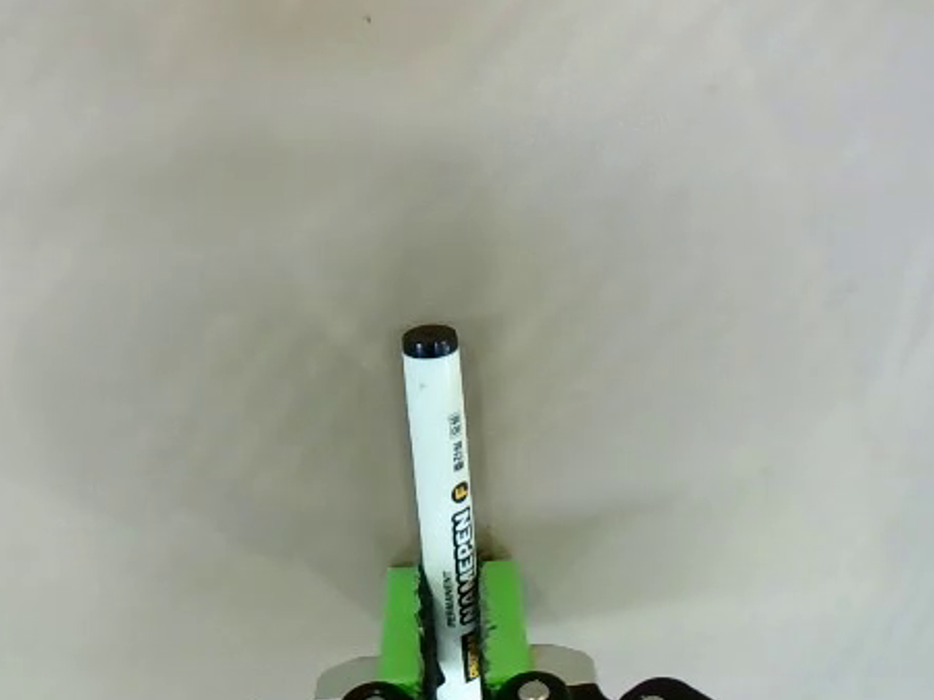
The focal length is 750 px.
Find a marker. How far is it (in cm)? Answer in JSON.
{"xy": [433, 380], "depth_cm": 13.1}
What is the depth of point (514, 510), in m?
0.151
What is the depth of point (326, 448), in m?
0.145
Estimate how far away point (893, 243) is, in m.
0.127
